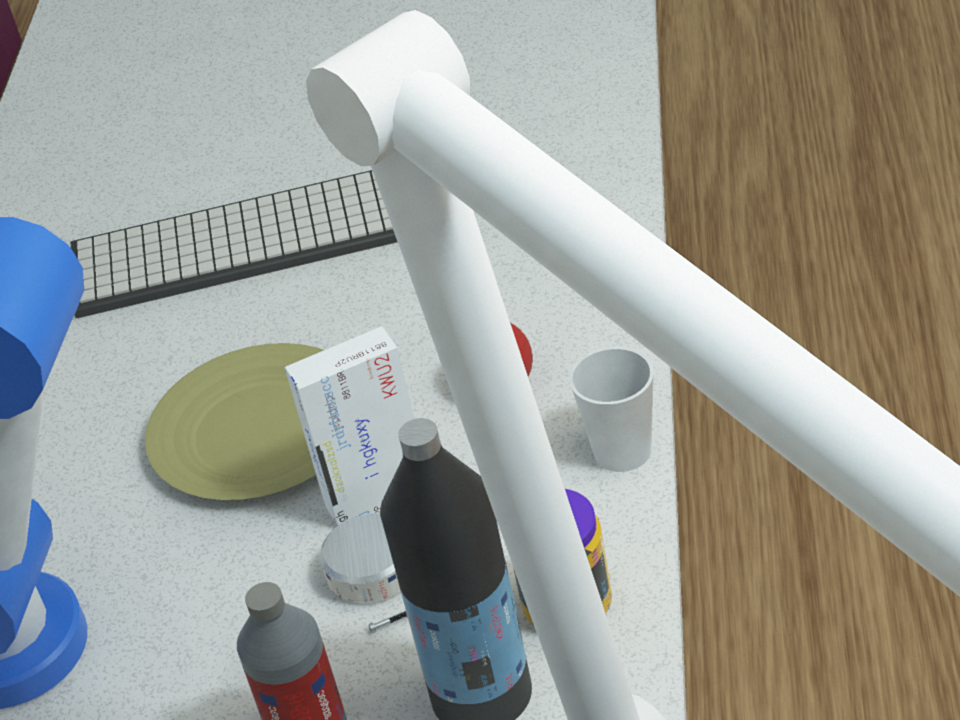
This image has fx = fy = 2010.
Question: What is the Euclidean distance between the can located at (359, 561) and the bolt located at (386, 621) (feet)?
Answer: about 0.2 feet

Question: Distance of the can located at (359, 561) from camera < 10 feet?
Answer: yes

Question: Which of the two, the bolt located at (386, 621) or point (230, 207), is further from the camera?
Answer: point (230, 207)

